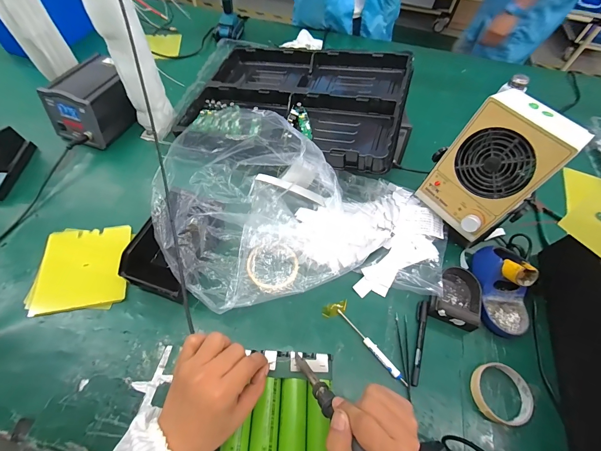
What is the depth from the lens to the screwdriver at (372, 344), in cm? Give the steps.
Opposite edges: (338, 309), (407, 386)
Actual size parallel to the image plane ≈ 16.7 cm
Size in the image = sqrt((407 - 338)^2 + (386 - 309)^2) = 103 px
Focal length ≈ 290 px
Distance from the camera = focal length * actual size / size in the image = 290 * 16.7 / 103 = 47.0 cm
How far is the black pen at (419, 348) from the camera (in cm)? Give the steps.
Opposite edges: (424, 300), (414, 387)
Actual size parallel to the image plane ≈ 14.6 cm
Size in the image = sqrt((424 - 414)^2 + (387 - 300)^2) = 88 px
Distance from the camera = focal length * actual size / size in the image = 290 * 14.6 / 88 = 48.1 cm
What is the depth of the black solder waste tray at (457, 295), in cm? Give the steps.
Opposite edges: (456, 266), (457, 326)
Actual size parallel to the image plane ≈ 10.7 cm
Size in the image = sqrt((457 - 456)^2 + (326 - 266)^2) = 60 px
Distance from the camera = focal length * actual size / size in the image = 290 * 10.7 / 60 = 51.7 cm
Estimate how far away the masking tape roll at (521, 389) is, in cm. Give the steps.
Opposite edges: (471, 394), (532, 394)
Actual size parallel to the image plane ≈ 9.4 cm
Size in the image = 532 - 471 = 61 px
Distance from the camera = focal length * actual size / size in the image = 290 * 9.4 / 61 = 44.7 cm
